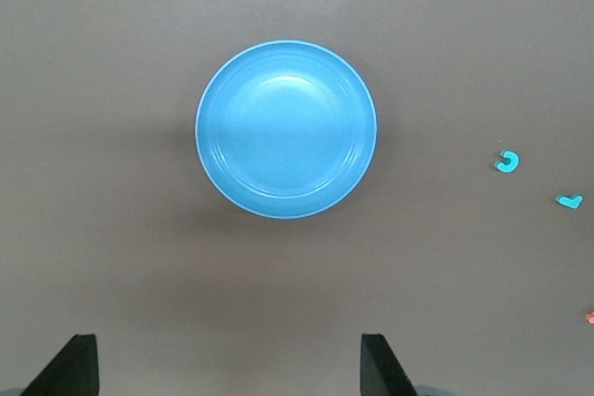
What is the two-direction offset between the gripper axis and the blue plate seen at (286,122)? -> Roughly 0.041 m right and 0.090 m up.
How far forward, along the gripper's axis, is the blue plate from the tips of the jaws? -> Roughly 0.349 m.
